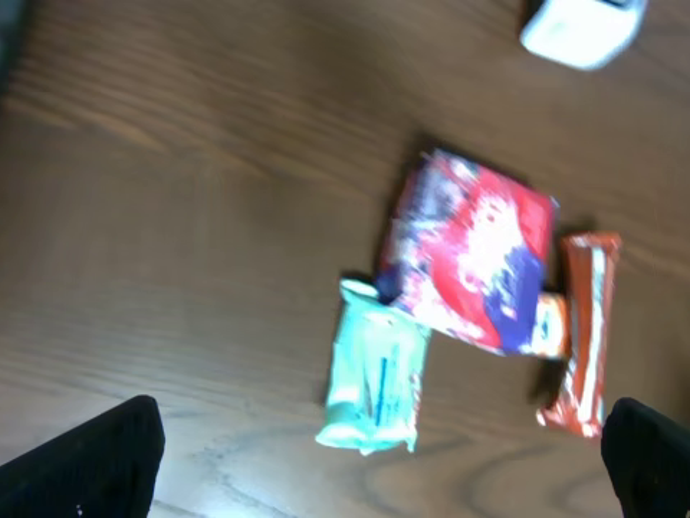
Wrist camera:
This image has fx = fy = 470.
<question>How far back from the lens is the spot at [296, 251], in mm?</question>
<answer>369 mm</answer>
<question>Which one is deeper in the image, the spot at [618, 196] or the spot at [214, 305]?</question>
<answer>the spot at [618, 196]</answer>
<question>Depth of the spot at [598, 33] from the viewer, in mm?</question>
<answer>391 mm</answer>
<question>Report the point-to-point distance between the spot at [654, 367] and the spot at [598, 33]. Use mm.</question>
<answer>322 mm</answer>
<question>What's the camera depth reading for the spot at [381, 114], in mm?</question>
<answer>394 mm</answer>
